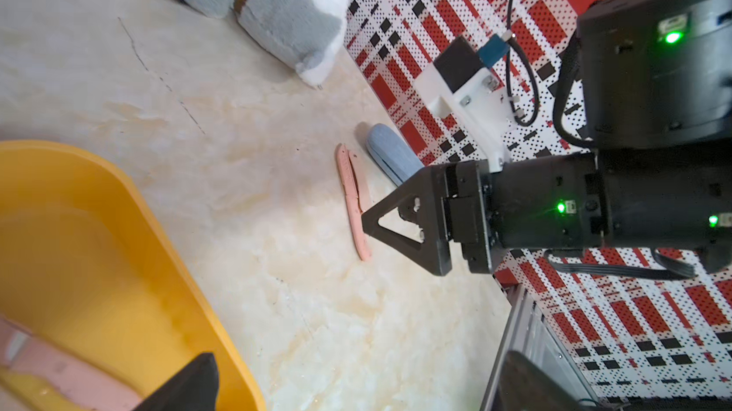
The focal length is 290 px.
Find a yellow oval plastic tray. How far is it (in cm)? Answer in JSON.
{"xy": [52, 244], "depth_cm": 20.8}
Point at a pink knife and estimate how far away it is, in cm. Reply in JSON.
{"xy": [75, 375], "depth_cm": 18.8}
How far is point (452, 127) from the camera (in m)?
0.575
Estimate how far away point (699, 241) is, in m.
0.142
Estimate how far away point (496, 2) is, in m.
0.469
